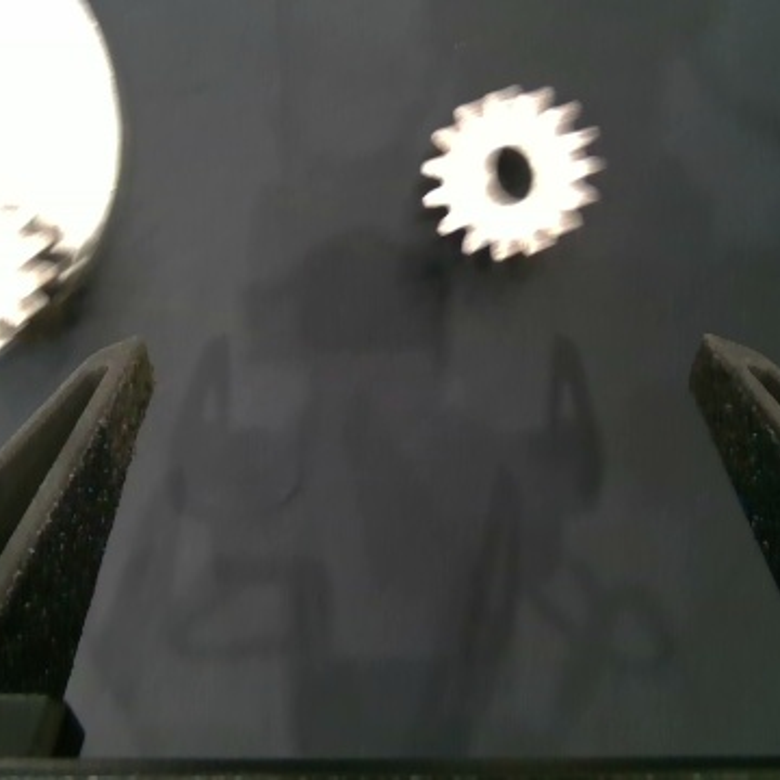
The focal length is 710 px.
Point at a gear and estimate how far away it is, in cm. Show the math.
Location: (512, 165)
Edge pixels: (477, 101), (550, 246)
Apparent size = √((550 − 477)² + (246 − 101)²) = 162 px
True size ≈ 4.2 cm
Depth = focal length × true size / apparent size = 710 × 4.2 / 162 = 18.4 cm
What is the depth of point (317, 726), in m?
0.231
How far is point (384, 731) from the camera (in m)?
0.231
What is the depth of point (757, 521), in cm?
10.5
